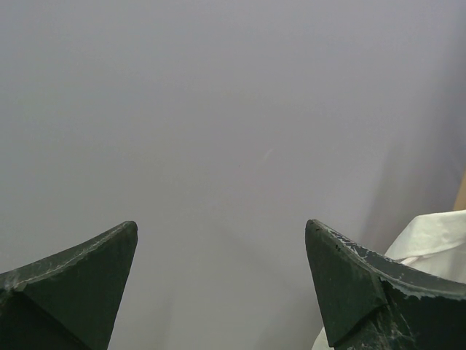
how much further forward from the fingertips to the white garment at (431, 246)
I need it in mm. 63 mm in the pointing direction.
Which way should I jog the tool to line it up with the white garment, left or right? I'd say right.
